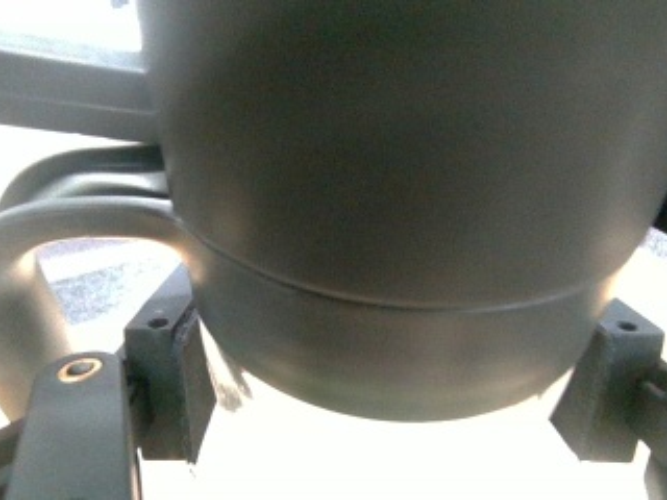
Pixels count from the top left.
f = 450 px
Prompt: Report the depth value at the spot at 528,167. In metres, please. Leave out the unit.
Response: 0.047

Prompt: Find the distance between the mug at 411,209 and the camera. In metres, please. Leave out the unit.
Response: 0.049

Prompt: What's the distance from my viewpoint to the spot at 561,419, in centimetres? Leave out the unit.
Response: 8.6

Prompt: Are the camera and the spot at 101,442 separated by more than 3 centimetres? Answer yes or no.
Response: Yes

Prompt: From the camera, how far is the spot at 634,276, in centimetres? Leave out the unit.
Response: 41.0

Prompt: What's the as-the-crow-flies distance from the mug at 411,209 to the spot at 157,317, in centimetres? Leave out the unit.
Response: 5.1

